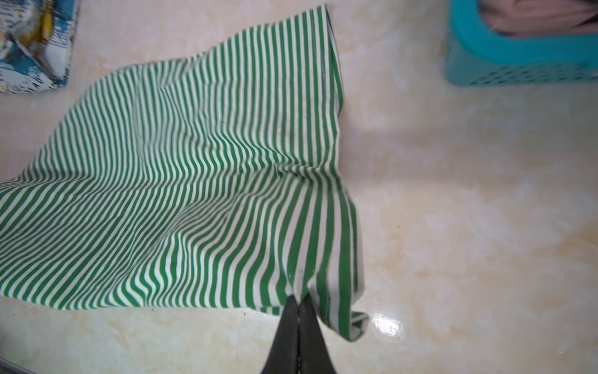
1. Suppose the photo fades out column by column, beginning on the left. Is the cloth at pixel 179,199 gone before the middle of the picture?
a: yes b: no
a
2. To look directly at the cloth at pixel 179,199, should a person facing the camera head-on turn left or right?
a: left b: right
b
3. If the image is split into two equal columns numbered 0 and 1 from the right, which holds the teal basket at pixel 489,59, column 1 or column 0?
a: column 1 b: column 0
b
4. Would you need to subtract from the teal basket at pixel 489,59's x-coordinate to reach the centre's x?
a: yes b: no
a
